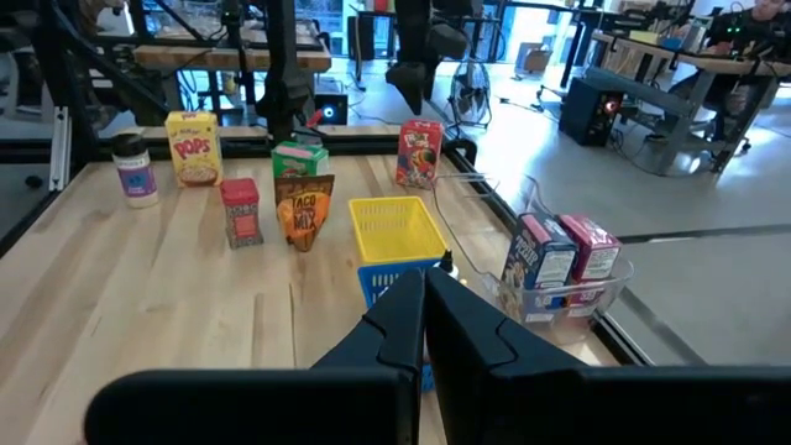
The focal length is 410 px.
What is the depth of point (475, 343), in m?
0.067
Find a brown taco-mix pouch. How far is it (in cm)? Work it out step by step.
Position in the image: (303, 193)
Opposite edges: (278, 215), (328, 212)
Apparent size = √((328 − 278)² + (215 − 212)²) = 50 px
Physical size ≈ 6.8 cm
Depth = focal length × physical size ÷ apparent size = 410 × 6.8 ÷ 50 = 55.8 cm
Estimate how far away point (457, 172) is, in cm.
85.6
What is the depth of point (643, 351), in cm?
46.5
